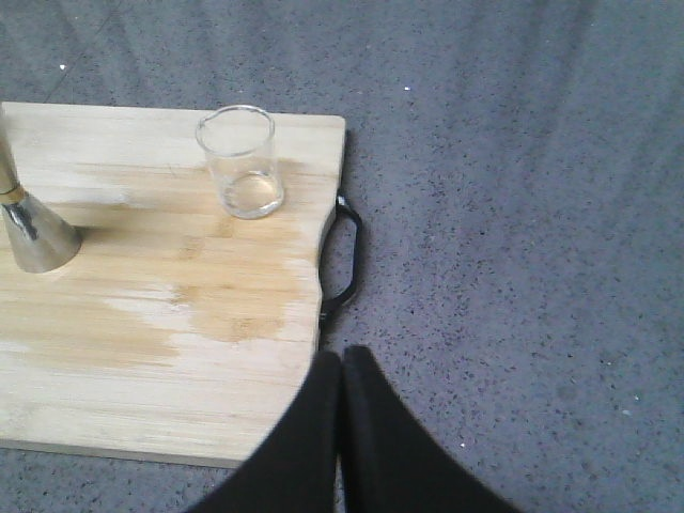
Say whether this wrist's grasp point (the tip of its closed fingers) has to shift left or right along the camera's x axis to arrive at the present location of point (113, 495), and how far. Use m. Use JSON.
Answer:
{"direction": "left", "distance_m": 0.115}

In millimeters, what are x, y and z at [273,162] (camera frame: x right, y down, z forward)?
(-48, -54, 340)

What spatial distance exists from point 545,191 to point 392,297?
0.152 meters

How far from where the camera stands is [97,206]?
1.211 ft

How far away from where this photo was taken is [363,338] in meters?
0.316

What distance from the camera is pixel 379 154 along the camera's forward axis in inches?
16.76

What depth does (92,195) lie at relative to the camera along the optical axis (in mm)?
376

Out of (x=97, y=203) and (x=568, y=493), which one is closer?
(x=568, y=493)

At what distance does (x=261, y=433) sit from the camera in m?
0.264

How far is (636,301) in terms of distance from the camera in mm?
329

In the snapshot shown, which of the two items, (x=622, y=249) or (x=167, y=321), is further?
(x=622, y=249)

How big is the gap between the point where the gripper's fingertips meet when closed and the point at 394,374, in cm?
18.9

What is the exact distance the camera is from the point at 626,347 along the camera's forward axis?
1.013 feet

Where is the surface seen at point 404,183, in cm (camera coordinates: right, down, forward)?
(4.5, -4.8, 40.3)

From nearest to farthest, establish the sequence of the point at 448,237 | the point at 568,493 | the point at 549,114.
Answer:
1. the point at 568,493
2. the point at 448,237
3. the point at 549,114

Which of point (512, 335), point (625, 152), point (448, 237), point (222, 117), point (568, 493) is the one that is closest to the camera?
point (568, 493)

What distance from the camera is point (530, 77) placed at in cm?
49.0

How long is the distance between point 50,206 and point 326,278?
20.2 cm

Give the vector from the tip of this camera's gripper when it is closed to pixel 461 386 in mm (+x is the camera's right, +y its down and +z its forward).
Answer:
(64, 47, 178)

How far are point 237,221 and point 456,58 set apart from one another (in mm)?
292

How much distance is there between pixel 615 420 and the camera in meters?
0.281

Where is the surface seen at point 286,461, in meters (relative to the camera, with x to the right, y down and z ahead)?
(-0.008, 0.030, 0.073)

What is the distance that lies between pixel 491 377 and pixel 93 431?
0.213 meters

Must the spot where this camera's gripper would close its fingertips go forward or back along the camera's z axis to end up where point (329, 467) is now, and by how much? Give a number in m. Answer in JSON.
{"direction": "back", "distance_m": 0.045}

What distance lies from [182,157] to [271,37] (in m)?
0.213

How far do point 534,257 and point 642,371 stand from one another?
93mm
